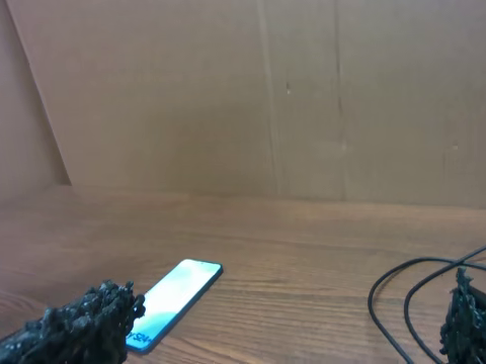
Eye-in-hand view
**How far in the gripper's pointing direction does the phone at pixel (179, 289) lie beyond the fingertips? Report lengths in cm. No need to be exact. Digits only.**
27

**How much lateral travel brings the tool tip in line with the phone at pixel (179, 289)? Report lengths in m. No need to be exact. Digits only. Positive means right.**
-0.16

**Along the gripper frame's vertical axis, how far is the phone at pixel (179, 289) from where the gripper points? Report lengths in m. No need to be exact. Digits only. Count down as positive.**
0.25

